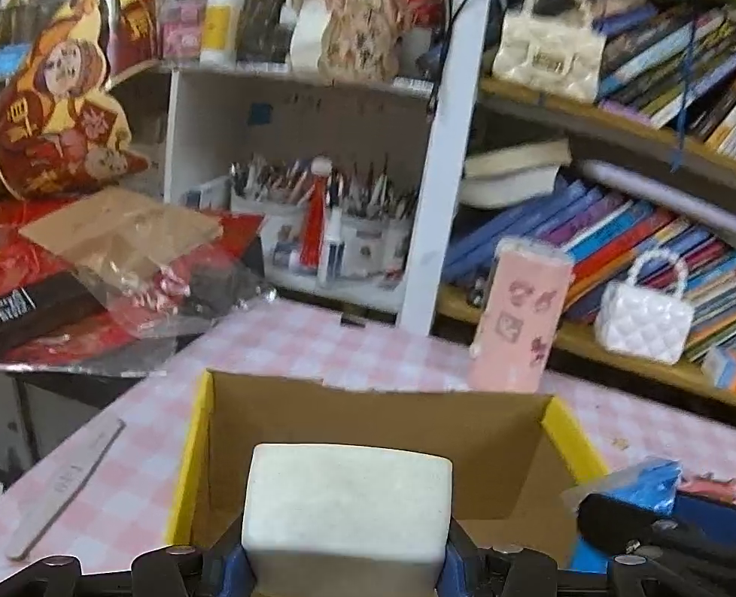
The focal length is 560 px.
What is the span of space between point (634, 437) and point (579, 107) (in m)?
0.395

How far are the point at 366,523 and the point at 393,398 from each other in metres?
0.252

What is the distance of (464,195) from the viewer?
71.9cm

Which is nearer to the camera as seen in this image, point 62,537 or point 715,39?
point 62,537

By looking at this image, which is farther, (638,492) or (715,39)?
(715,39)

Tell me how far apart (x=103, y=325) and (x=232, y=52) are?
0.463 metres

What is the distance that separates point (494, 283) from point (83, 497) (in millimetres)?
448

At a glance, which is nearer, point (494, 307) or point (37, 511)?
point (37, 511)

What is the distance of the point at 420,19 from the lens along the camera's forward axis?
0.708 metres

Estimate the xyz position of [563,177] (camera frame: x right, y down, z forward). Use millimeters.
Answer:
(267, -174, 734)

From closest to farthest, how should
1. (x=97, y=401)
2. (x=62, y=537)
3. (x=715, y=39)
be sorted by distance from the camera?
(x=62, y=537)
(x=97, y=401)
(x=715, y=39)

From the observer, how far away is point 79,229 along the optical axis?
71.3 cm

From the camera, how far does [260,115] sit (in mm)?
1030

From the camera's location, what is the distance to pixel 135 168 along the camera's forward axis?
0.839m

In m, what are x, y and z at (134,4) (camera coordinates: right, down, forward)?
(-0.356, -0.480, 0.748)

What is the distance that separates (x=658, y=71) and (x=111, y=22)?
2.535 ft

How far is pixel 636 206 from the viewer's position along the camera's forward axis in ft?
2.311

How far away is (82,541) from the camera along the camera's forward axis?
1.077 feet

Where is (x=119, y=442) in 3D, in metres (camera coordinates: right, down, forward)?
(-0.214, 0.118, 0.437)

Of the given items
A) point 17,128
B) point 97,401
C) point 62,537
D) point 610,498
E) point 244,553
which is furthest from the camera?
point 17,128

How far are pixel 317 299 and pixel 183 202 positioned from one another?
283 millimetres

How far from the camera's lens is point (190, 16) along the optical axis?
780 mm

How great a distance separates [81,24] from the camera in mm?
713
